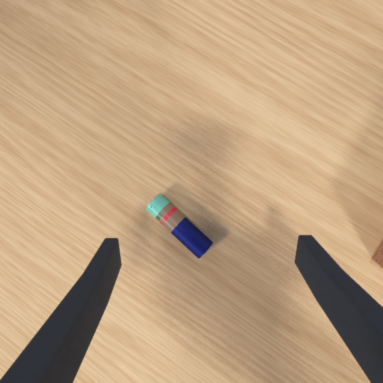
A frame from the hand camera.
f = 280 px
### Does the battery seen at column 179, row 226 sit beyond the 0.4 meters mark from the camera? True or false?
false

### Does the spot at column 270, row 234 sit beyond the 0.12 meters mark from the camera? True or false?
true

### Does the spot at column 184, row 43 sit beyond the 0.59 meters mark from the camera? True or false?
false

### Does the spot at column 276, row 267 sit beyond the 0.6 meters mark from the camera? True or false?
false

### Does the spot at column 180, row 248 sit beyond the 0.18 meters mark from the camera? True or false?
true

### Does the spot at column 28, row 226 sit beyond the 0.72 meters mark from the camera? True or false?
false

